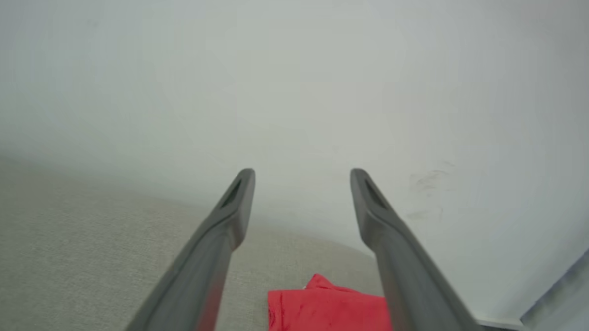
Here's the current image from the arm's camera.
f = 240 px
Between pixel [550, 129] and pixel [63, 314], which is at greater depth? Pixel [550, 129].
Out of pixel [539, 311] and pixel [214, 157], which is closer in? Pixel [214, 157], by the look of it.
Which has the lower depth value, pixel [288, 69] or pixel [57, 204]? I'd say pixel [57, 204].
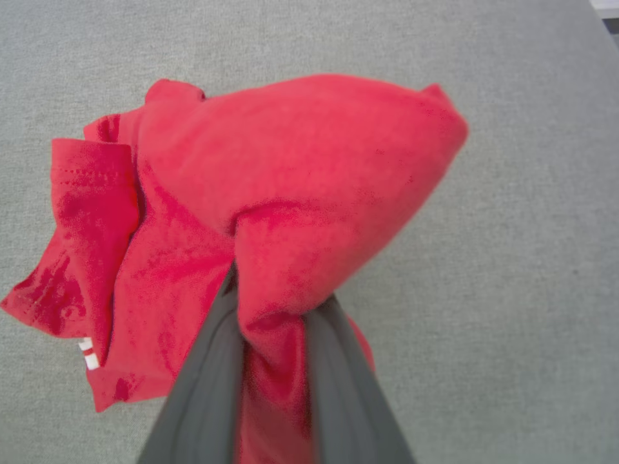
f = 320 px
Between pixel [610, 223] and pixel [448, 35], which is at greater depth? Pixel [448, 35].
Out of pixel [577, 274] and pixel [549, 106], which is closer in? Pixel [577, 274], by the look of it.
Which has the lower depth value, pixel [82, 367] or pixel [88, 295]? I'd say pixel [88, 295].
